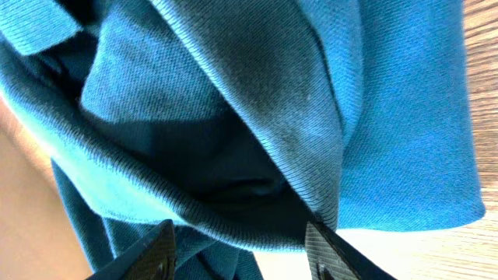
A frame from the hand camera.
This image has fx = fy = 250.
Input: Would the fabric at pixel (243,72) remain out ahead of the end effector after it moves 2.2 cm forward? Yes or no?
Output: no
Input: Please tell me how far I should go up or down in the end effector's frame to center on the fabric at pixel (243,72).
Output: up 5.7 cm
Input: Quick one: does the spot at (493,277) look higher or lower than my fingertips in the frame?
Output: lower
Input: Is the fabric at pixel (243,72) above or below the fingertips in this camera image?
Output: above
